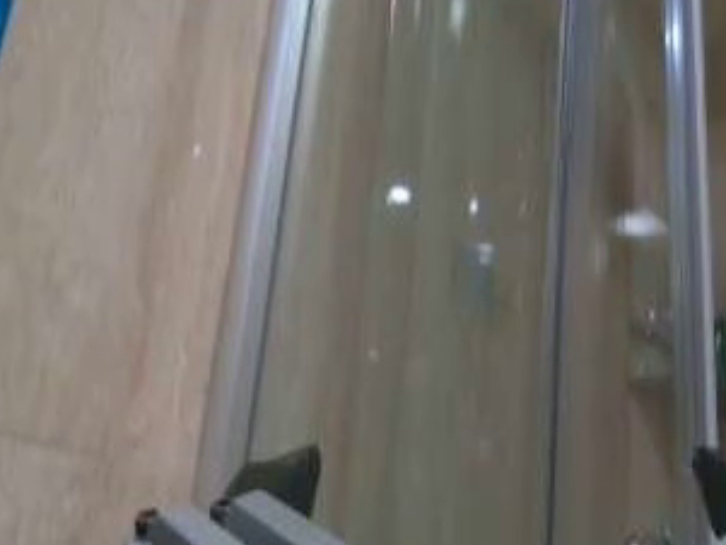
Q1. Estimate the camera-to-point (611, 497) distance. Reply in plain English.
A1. Its depth is about 40.9 centimeters.

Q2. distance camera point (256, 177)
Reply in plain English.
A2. Maybe 78.1 centimeters.

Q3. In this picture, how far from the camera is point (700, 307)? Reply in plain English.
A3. Looks like 40.2 centimeters.

